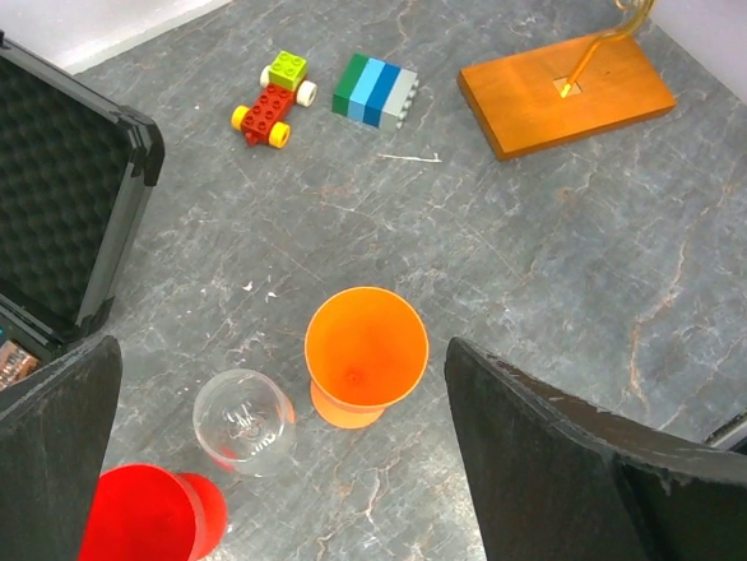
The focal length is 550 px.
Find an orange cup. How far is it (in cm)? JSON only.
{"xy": [365, 346], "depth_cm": 44.4}
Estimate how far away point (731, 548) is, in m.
0.055
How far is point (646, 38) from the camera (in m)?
0.666
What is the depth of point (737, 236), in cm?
57.2
